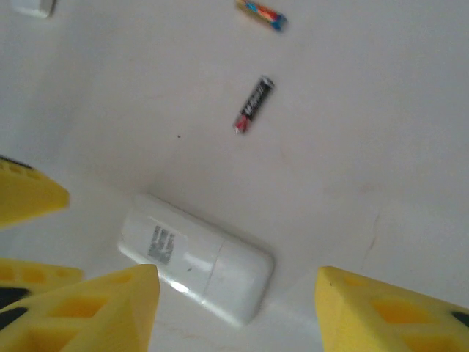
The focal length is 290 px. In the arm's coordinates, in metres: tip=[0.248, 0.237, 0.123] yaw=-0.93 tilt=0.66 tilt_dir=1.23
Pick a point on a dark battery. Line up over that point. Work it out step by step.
Dark battery: at (262, 89)
Spot straight below the gripper: (301, 236)
Gap right in the picture ≈ -0.024 m
Gap up in the picture ≈ 0.103 m
Picture right, in the arm's axes = (cos(yaw), sin(yaw)) = (cos(-0.93), sin(-0.93)) = (0.598, -0.802)
Picture up, in the arm's axes = (-sin(yaw), cos(yaw)) = (0.802, 0.598)
Move = gap right × picture right + gap up × picture up = -0.024 × (0.598, -0.802) + 0.103 × (0.802, 0.598) = (0.068, 0.081) m
Target = tip + move = (0.248, 0.237) + (0.068, 0.081) = (0.316, 0.318) m
Length of the move = √(0.068² + 0.081²) = 0.106 m
Lined up already (within 0.02 m)? 0.106 ≥ 0.02, so no
